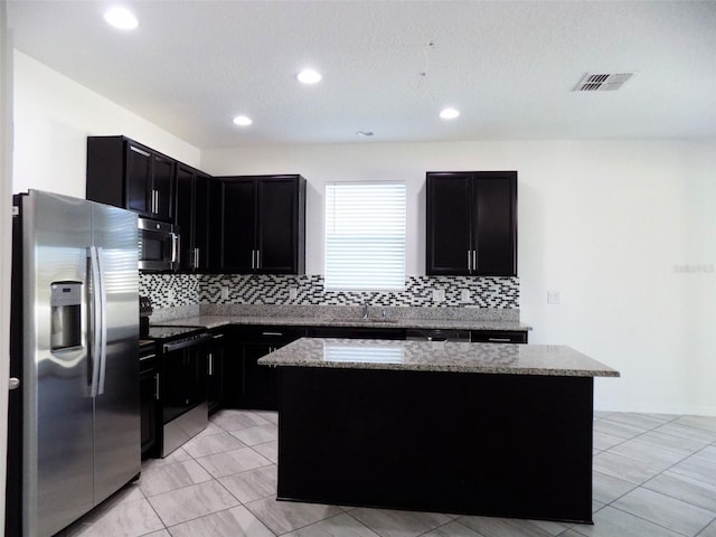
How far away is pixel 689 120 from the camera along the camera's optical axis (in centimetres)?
396

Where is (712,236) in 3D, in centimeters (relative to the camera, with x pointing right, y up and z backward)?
(361, 33, -449)

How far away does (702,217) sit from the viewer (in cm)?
451

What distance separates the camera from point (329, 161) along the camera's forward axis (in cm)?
495

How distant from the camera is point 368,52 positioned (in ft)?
9.11

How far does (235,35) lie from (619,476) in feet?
12.6

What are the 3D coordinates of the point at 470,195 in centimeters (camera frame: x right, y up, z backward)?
(112, 73, -439)

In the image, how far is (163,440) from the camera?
330 centimetres

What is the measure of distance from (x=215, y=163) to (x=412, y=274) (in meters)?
2.62

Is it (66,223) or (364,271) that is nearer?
(66,223)

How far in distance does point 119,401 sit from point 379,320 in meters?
2.59

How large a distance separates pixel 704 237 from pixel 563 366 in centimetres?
344

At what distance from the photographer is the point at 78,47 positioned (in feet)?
8.96

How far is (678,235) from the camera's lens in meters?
4.54

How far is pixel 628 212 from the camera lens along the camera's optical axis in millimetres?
4594

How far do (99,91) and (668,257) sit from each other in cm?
549

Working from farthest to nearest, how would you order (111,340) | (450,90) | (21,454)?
(450,90) → (111,340) → (21,454)

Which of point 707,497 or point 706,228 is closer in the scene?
point 707,497

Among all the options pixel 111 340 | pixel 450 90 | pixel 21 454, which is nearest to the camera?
pixel 21 454

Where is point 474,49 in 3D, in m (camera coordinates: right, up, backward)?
(0.72, 1.36, -2.73)

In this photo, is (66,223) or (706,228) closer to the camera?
(66,223)

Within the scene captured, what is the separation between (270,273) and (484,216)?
7.49ft

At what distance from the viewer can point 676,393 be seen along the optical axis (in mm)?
4523
